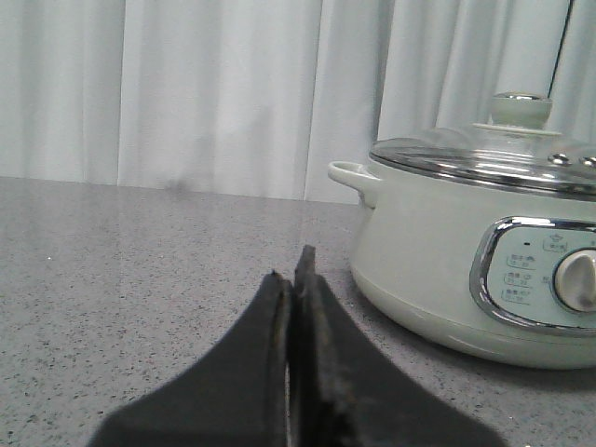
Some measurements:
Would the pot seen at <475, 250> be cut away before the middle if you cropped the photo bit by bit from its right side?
Yes
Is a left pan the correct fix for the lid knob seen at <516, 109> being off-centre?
No
